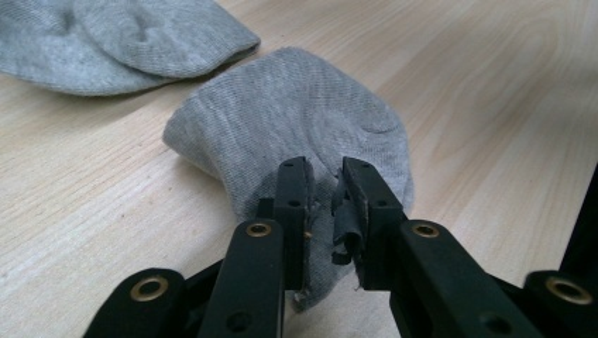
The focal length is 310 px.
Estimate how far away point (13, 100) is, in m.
0.12
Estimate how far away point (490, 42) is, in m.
0.19
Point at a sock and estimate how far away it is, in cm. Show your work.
Location: (172, 38)
Edge pixels: (93, 38), (258, 38)
Size in pixels = 258 - 93 = 165 px
Real size ≈ 6.6 cm
Depth = focal length * real size / size in pixels = 310 * 6.6 / 165 = 12.4 cm
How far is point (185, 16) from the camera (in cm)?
13.7
